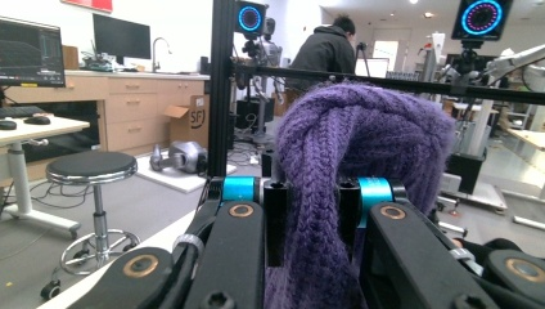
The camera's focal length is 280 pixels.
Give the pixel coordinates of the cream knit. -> This image doesn't seem to have a cream knit in it.
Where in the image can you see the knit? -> 328,213
